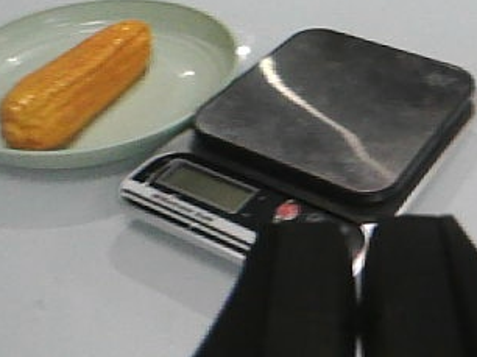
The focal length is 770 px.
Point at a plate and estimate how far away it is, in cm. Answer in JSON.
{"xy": [194, 53], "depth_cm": 57.3}
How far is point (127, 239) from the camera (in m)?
0.423
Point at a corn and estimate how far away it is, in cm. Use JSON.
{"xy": [55, 102], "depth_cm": 46.6}
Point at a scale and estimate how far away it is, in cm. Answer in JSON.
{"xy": [329, 133], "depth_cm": 44.0}
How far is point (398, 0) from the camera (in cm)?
67.4
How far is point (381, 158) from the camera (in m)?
0.422
